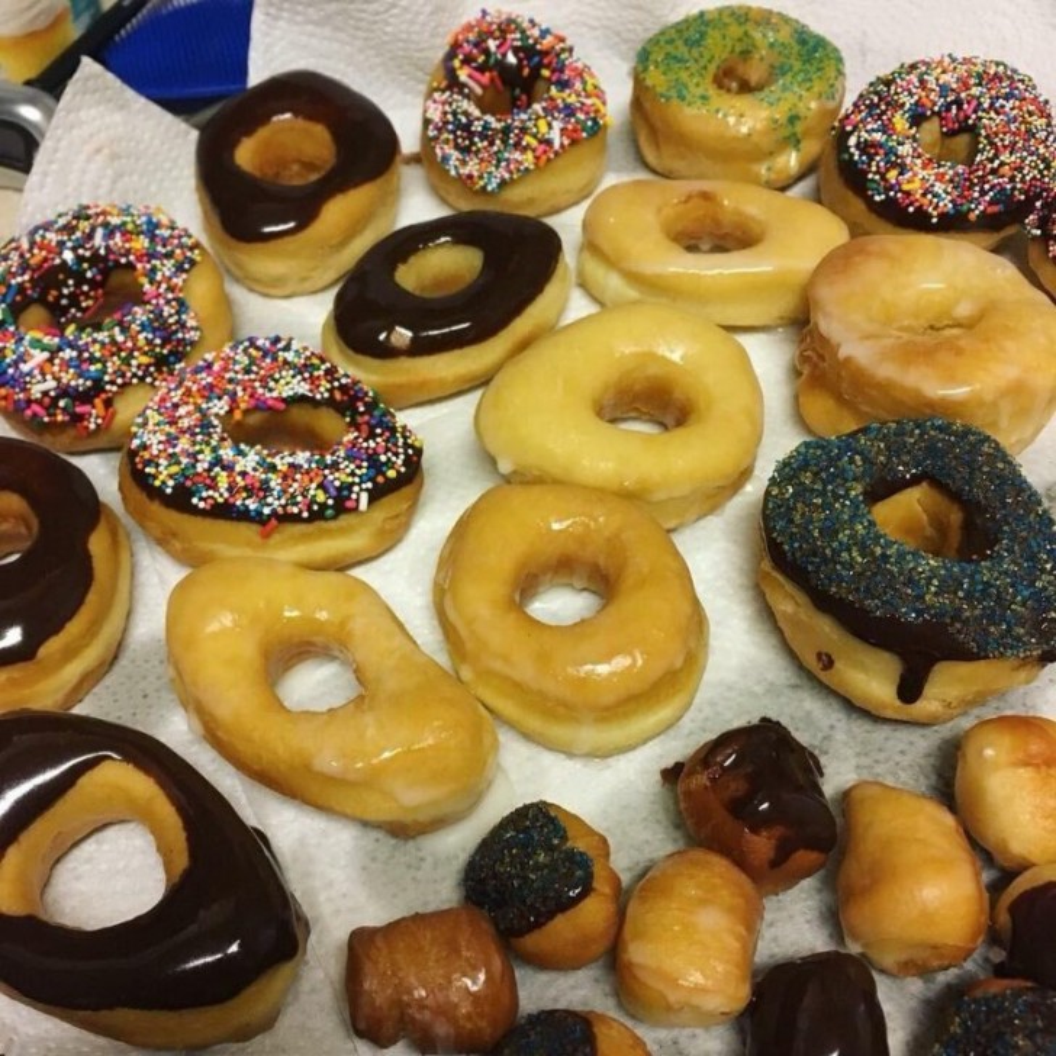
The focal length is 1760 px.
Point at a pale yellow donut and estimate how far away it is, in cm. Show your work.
Pixel: (348, 743)
Opposite edges: (174, 592), (479, 795)
Apparent size = sqrt((479 - 174)^2 + (795 - 592)^2) = 366 px
Physical size ≈ 10.5 cm
Distance = focal length * physical size / apparent size = 1760 * 10.5 / 366 = 50.5 cm
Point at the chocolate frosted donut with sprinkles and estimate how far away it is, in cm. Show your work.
Pixel: (271, 462)
Opposite edges: (126, 450), (419, 473)
Apparent size = sqrt((419 - 126)^2 + (473 - 450)^2) = 294 px
Physical size ≈ 9.2 cm
Distance = focal length * physical size / apparent size = 1760 * 9.2 / 294 = 55.1 cm
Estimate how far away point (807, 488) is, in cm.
51.9
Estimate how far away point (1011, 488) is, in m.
0.517
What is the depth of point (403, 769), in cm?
49.0
